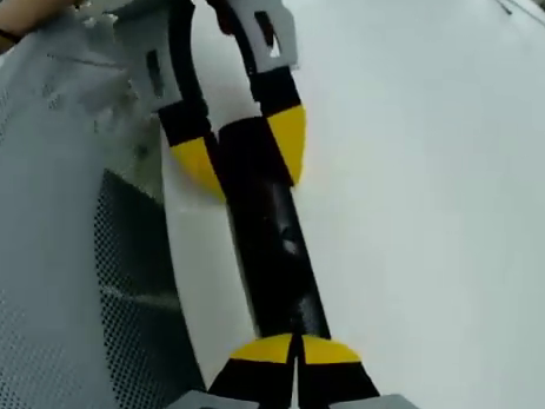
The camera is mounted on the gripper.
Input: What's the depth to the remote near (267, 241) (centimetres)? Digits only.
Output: 13.5
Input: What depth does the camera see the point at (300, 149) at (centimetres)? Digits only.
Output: 13.4
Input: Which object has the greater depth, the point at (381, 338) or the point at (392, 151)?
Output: point at (392, 151)
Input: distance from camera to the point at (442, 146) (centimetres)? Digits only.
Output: 15.2
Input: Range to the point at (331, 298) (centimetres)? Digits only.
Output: 13.7
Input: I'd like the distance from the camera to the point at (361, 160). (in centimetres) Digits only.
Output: 15.8
